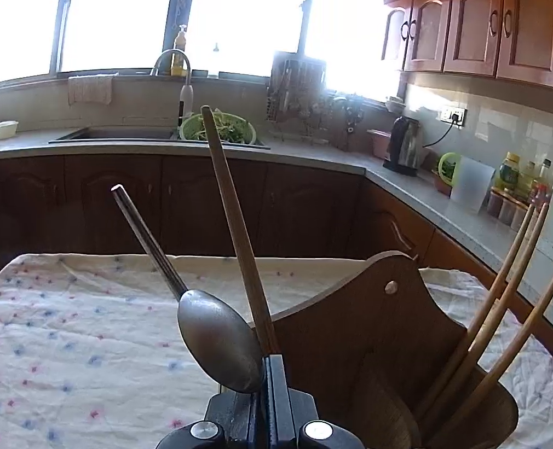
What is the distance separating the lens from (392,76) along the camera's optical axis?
179.8 centimetres

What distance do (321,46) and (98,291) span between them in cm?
176.8

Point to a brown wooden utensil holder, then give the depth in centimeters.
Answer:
(384,348), 15.3 centimeters

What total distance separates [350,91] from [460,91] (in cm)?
62.3

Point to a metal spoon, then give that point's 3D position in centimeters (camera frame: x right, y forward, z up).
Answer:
[214, 329], at (-1.7, 8.9, -2.9)

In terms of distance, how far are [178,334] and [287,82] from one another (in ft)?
4.279

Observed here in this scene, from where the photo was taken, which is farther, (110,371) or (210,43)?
(210,43)

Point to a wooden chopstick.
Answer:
(233,228)

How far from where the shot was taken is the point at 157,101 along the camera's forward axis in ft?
4.727

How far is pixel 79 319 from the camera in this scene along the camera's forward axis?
312 mm

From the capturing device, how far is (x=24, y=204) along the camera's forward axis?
0.978m

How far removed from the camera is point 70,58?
1.431m

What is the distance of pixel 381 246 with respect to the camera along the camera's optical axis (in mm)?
1056

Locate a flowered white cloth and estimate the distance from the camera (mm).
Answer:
[66, 348], 269 mm

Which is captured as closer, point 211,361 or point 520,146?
point 211,361

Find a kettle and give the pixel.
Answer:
(405, 146)

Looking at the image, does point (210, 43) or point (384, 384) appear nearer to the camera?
point (384, 384)

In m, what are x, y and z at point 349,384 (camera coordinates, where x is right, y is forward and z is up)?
(0.038, 0.154, -0.079)

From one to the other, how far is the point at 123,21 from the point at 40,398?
1.850m

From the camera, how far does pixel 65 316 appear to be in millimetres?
309

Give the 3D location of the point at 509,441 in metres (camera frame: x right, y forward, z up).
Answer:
(0.250, 0.233, -0.209)

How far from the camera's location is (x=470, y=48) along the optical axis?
3.194 feet
